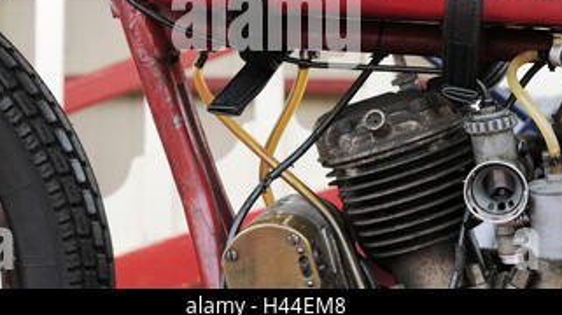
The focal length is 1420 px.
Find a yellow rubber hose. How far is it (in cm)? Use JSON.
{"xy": [289, 181], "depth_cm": 135.3}
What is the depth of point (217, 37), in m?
1.290
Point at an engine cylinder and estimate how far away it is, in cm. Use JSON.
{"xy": [400, 172], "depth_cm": 125.8}
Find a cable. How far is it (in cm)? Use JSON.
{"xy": [158, 14], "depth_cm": 131.4}
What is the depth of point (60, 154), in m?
1.367
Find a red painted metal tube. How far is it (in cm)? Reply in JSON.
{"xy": [146, 41], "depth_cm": 136.6}
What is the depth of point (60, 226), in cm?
136.2
